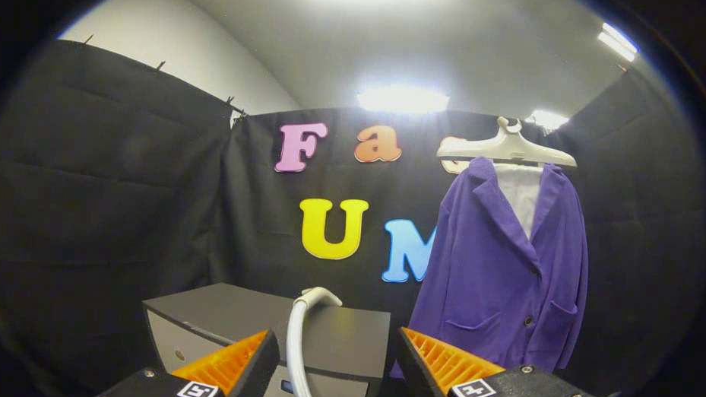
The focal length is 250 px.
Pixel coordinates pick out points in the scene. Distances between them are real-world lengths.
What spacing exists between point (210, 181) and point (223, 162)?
0.142 meters

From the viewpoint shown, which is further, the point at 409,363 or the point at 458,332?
the point at 458,332

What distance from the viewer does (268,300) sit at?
551 millimetres

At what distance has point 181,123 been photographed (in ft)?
3.119

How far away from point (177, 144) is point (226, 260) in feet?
2.255

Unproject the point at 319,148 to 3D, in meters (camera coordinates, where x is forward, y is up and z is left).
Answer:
(1.220, 0.289, 0.163)

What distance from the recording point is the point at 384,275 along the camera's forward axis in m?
1.000

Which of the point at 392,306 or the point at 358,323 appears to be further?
the point at 392,306

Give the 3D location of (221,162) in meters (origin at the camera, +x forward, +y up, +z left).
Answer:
(1.187, 0.239, 0.690)

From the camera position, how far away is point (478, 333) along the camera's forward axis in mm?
385

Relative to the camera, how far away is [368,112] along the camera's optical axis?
1260mm

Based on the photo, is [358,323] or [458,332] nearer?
[458,332]

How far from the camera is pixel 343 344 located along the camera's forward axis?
35.6 cm

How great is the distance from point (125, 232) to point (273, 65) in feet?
7.502

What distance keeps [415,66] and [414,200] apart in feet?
6.540

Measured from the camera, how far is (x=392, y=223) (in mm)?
1063

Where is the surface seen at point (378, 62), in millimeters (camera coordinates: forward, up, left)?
(2201, 1611, -286)

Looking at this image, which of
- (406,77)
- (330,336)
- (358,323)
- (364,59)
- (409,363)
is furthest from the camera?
(406,77)

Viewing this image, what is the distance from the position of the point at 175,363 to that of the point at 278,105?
267.3cm

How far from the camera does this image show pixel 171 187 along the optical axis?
2.948 ft

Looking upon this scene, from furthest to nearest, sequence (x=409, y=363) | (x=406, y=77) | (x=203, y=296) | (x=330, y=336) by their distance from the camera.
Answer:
(x=406, y=77) > (x=203, y=296) > (x=330, y=336) > (x=409, y=363)

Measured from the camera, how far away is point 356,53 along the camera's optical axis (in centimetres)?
205.2

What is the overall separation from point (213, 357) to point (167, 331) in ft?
1.497
